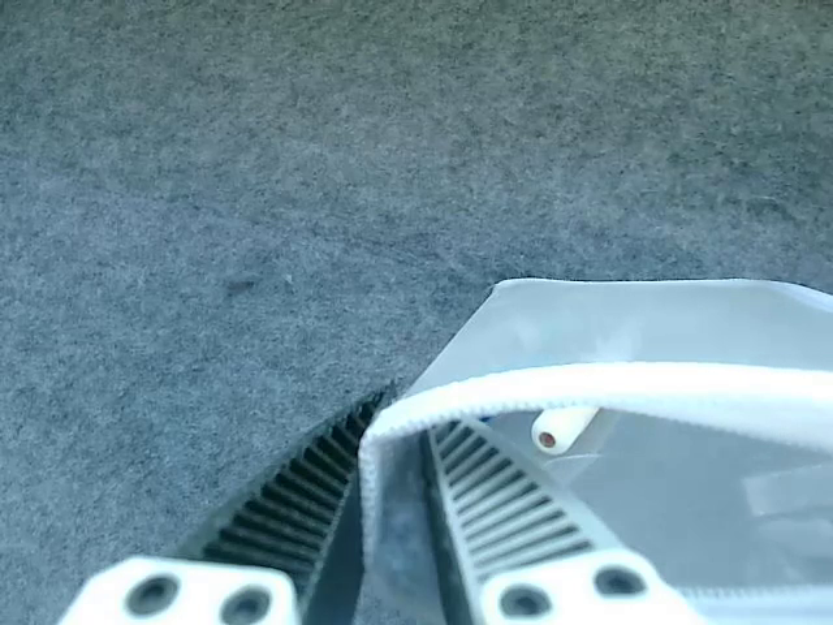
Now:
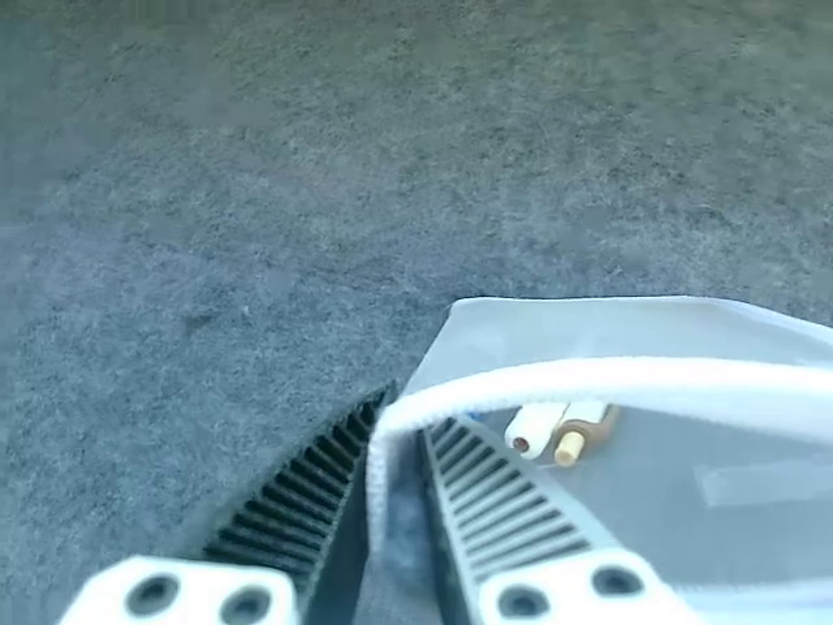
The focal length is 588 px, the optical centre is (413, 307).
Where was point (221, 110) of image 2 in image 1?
[274, 73]
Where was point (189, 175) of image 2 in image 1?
[238, 137]
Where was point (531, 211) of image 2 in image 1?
[584, 194]
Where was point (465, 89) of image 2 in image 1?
[524, 63]
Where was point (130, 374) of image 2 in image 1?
[170, 334]
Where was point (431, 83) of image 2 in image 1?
[490, 56]
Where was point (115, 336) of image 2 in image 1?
[157, 296]
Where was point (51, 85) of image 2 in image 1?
[104, 39]
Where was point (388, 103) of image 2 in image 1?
[443, 74]
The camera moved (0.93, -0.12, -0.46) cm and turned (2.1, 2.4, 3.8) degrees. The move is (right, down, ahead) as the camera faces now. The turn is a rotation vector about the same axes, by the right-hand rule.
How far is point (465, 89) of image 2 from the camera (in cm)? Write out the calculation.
Match in image 1: (524, 63)
Lens distortion: small
Corrected for the turn = (524, 63) rotated by (-2.1, -2.4, -3.8) degrees = (482, 84)
Parallax in x = 482 - 465 = 17 px
Pixels from centre = 482 - 413 = 69 px
Depth = (focal length · move right - pixels from centre · move ahead) / parallax = (588 · 0.93 - 69 · (-0.46)) / 17 = (546.84 - (-31.74)) / 17 = 578.58 / 17 = 34.0 cm
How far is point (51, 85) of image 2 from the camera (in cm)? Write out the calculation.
Match in image 1: (104, 39)
Lens distortion: small
Corrected for the turn = (104, 39) rotated by (-2.1, -2.4, -3.8) degrees = (60, 81)
Parallax in x = 60 - 51 = 9 px, too small to triangulate
Depth by eye ≈ 37.2 cm
